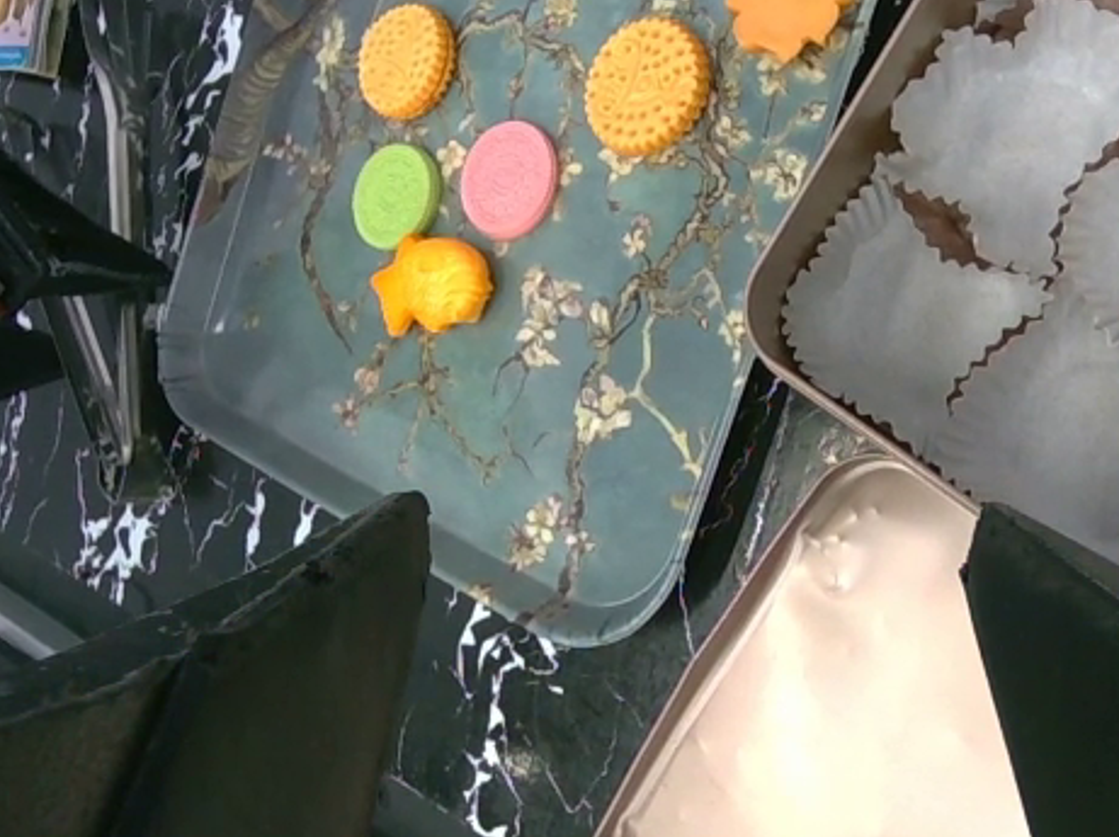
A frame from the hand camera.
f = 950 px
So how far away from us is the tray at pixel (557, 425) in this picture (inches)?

Looks like 13.7in.

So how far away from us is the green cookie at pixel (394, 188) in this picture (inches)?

Looks like 15.3in.

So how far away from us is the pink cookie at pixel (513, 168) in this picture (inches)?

Looks like 14.1in.

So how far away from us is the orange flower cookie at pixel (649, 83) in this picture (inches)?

Looks like 12.9in.

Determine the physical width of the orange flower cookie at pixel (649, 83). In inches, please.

1.9in

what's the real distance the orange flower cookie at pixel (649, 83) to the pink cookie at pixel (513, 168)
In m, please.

0.066m

